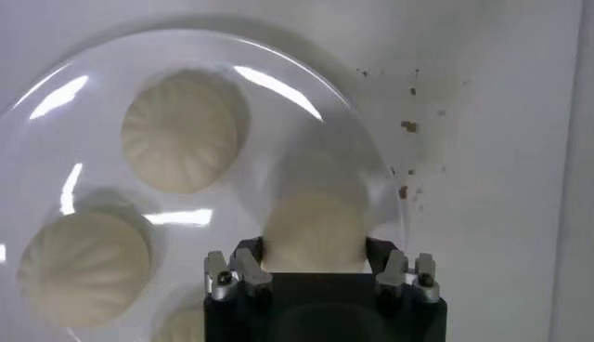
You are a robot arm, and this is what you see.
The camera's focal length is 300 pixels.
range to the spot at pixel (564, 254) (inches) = 11.7
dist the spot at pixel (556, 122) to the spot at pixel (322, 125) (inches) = 9.0
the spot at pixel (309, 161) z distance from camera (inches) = 10.1
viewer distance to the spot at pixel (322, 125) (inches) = 10.0
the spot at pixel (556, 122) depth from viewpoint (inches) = 11.3
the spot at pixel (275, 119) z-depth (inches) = 9.8
